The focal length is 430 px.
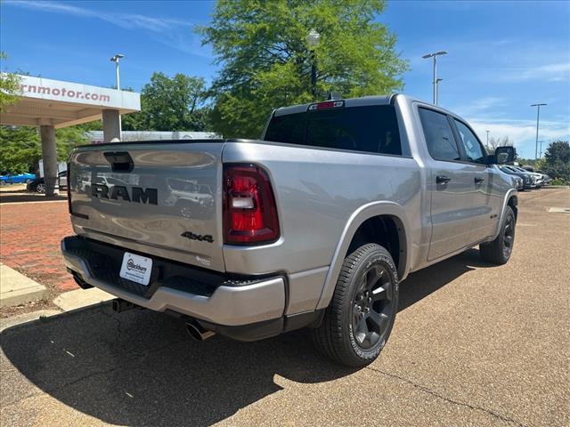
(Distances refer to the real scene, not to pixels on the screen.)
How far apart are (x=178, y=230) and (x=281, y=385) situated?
4.08 ft

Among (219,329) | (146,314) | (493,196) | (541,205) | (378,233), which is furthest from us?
(541,205)

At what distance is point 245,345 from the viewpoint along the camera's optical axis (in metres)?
3.41

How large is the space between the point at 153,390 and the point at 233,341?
849mm

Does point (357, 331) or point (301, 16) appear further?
point (301, 16)

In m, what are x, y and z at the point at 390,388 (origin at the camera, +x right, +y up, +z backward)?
(0.67, -1.12, -2.75)

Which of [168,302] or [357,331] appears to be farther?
[357,331]

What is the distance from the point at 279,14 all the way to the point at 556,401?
16214 millimetres

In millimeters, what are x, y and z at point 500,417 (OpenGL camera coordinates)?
(1208, -1148, -2422)

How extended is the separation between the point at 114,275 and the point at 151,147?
0.99 m

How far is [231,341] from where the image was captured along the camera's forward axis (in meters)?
3.49

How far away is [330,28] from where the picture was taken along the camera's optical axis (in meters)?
16.4

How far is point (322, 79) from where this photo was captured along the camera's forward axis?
648 inches

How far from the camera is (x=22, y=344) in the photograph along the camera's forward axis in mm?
3480

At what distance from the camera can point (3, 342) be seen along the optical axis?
353 centimetres

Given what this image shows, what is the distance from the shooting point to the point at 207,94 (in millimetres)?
18703

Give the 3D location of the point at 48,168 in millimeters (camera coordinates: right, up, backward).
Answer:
(-12102, 2302, -22062)

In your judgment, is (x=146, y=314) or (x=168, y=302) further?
(x=146, y=314)

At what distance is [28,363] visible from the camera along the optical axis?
3166 millimetres

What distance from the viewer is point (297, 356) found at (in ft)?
10.5

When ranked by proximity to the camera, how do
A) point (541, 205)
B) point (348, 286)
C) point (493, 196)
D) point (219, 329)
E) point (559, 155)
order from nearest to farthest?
point (219, 329)
point (348, 286)
point (493, 196)
point (541, 205)
point (559, 155)

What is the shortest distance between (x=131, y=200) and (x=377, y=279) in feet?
5.79

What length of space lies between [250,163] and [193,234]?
0.51 meters
